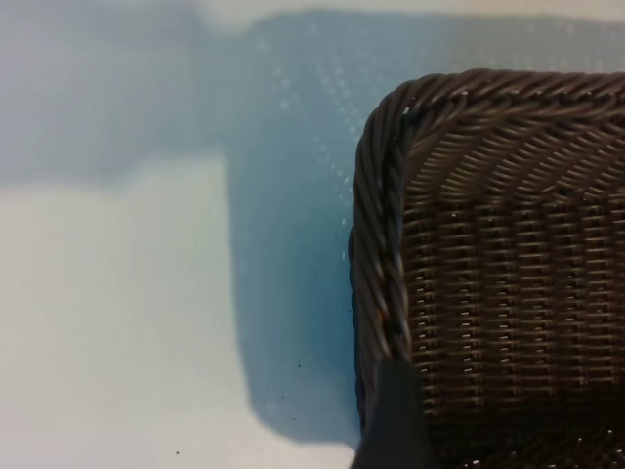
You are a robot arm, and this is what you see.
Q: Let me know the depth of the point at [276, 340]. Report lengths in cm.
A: 17.7 centimeters
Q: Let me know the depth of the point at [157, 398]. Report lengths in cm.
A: 16.6 centimeters
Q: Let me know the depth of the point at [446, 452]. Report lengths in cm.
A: 17.7 centimeters
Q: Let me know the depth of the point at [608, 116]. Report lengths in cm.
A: 14.0 centimeters
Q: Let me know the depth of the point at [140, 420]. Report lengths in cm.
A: 16.4 centimeters
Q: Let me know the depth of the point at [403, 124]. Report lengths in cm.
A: 12.6 centimeters
